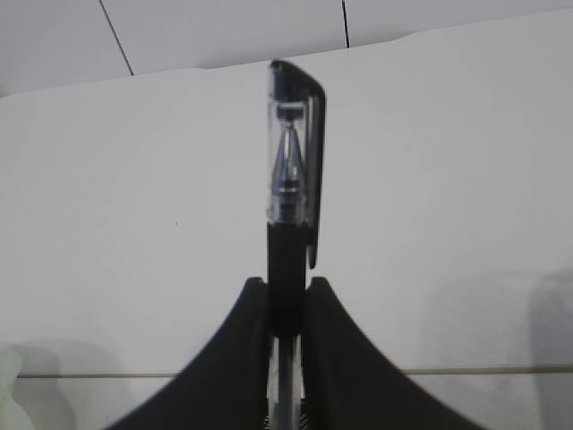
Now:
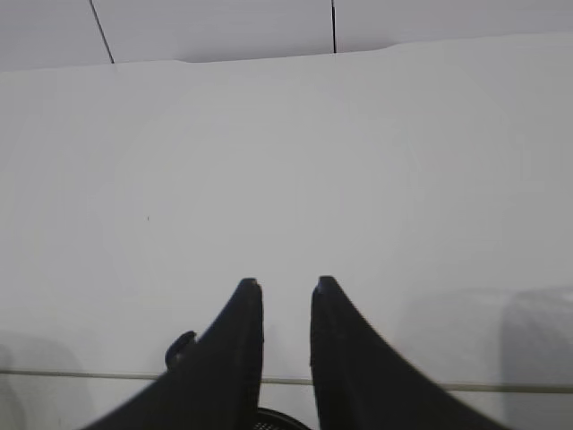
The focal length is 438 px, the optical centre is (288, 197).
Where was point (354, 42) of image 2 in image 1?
[366, 33]
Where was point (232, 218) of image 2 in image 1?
[256, 217]
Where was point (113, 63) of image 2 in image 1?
[132, 75]
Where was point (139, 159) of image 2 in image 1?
[163, 167]
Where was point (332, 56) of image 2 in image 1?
[344, 52]
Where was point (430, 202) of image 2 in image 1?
[451, 191]
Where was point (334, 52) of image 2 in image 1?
[347, 47]
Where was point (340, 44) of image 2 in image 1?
[352, 37]
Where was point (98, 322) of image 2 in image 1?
[137, 324]
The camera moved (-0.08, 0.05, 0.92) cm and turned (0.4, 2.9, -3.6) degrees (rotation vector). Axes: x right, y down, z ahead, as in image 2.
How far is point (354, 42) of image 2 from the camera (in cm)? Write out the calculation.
In image 1: (366, 33)
Lens distortion: small
With the camera's turn undone = (366, 33) rotated by (-0.4, -2.9, 3.6) degrees = (353, 42)
Disparity in x = 353 - 354 = -1 px, too small to triangulate
Depth by eye ≈ 72.8 cm
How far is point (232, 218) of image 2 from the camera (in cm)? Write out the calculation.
In image 1: (256, 217)
Lens distortion: small
With the camera's turn undone = (256, 217) rotated by (-0.4, -2.9, 3.6) degrees = (232, 217)
Disparity in y = 217 - 218 = -1 px, too small to triangulate
Depth by eye ≈ 42.4 cm
